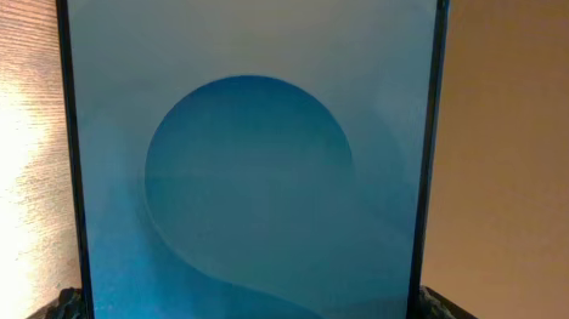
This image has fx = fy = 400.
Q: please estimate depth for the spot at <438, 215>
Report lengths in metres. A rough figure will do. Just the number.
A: 0.86
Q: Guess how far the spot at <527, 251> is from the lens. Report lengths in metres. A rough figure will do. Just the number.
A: 0.81
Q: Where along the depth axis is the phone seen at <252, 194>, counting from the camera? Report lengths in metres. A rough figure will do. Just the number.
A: 0.08
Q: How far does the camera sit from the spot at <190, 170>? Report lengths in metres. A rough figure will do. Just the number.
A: 0.08
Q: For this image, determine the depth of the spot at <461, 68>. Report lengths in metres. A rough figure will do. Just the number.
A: 0.82
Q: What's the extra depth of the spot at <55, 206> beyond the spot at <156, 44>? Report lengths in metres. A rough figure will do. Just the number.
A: 0.18
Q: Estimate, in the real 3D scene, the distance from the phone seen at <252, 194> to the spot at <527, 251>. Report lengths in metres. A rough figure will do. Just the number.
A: 0.90
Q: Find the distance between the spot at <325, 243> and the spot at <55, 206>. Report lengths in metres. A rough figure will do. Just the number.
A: 0.24
